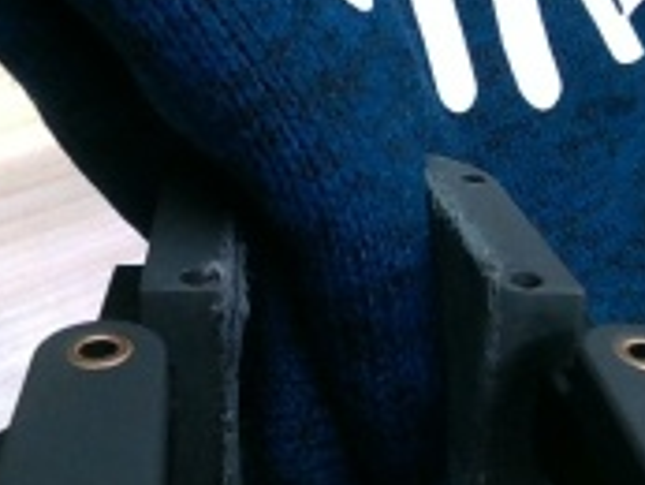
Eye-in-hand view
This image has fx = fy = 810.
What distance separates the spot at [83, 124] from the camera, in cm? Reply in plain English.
The spot at [83, 124] sits 10.1 cm from the camera.
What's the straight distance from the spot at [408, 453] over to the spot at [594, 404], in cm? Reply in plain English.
As the crow flies, the spot at [408, 453] to the spot at [594, 404] is 2.7 cm.
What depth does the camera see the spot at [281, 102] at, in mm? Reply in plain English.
The depth of the spot at [281, 102] is 81 mm.
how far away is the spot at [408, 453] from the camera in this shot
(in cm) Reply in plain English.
Seen from the camera, the spot at [408, 453] lies at a depth of 9.0 cm.
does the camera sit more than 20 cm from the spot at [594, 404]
no
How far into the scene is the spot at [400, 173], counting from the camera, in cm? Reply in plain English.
The distance from the camera to the spot at [400, 173] is 8.9 cm.
